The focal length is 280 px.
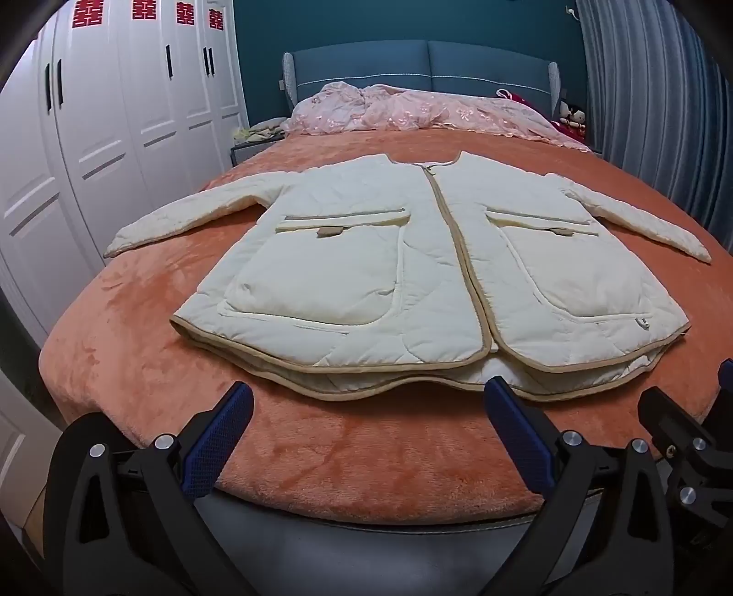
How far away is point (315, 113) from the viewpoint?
1270 mm

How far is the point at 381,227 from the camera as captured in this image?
10.61 inches

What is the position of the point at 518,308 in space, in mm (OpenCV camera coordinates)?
(98, 7, 161)

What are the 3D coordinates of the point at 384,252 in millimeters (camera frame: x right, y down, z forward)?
(16, -36, 226)

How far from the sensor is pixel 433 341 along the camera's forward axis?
0.143m

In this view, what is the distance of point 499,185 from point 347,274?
0.318m

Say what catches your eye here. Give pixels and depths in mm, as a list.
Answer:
- cream quilted jacket (412, 257): 219 mm
- pink floral quilt (412, 110): 1184 mm
- blue headboard (426, 64): 1321 mm
- orange bed cover (138, 330): 226 mm

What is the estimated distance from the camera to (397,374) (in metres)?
0.139

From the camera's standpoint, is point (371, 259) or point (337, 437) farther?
point (371, 259)

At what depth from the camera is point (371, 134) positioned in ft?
3.585

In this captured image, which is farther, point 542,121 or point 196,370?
point 542,121

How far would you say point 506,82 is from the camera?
1280mm

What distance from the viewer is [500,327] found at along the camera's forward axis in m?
0.149

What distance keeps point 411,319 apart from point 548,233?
0.681 ft

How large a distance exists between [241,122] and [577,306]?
7.675 ft

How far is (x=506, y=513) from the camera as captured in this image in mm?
107

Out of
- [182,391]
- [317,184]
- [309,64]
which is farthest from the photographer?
[309,64]

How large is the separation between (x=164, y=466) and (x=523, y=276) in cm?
23.3
